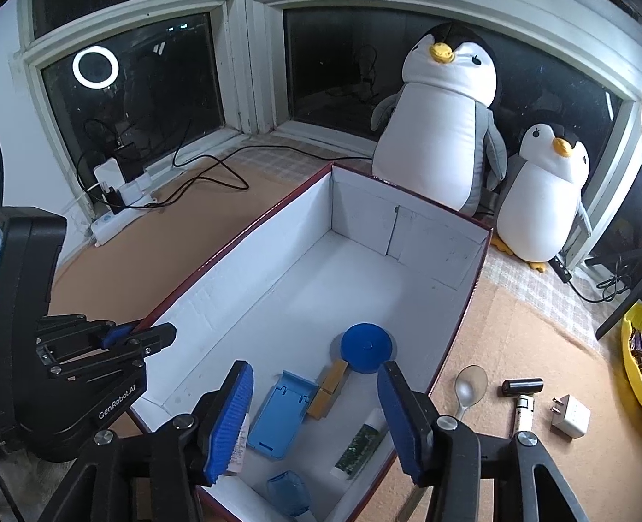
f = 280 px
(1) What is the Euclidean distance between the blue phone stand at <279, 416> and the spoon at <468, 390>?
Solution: 183 mm
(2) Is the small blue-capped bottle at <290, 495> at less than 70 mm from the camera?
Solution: no
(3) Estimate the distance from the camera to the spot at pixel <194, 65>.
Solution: 464 mm
